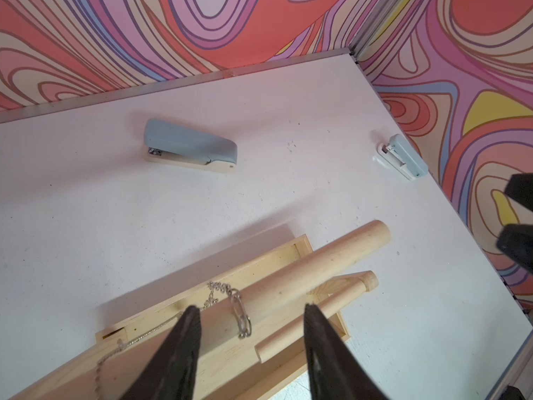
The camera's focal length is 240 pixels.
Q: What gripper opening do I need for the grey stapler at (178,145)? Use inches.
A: 2.5
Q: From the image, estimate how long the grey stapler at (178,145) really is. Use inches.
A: 5.7
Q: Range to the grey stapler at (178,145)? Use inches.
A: 14.2
